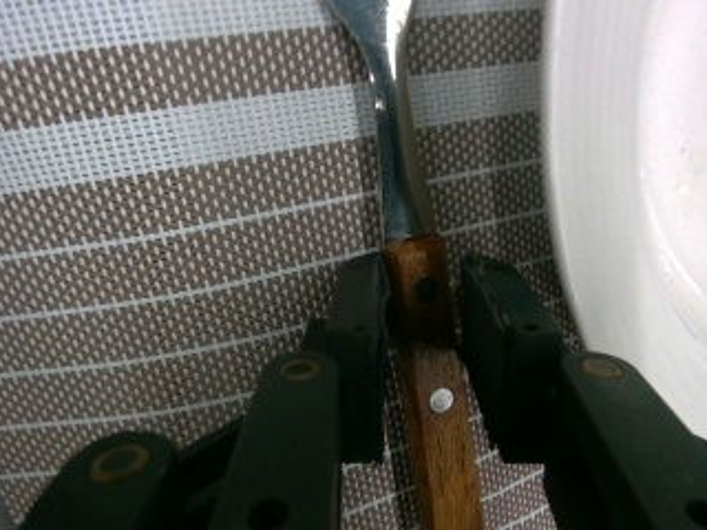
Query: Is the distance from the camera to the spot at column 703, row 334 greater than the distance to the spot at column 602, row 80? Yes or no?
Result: Yes
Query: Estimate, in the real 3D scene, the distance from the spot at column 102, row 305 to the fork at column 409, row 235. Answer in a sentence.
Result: The straight-line distance between the spot at column 102, row 305 and the fork at column 409, row 235 is 2.4 inches.
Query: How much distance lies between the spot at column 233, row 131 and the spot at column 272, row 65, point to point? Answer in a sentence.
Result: The vector from the spot at column 233, row 131 to the spot at column 272, row 65 has a length of 0.6 inches.
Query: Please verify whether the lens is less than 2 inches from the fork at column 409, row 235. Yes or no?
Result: No
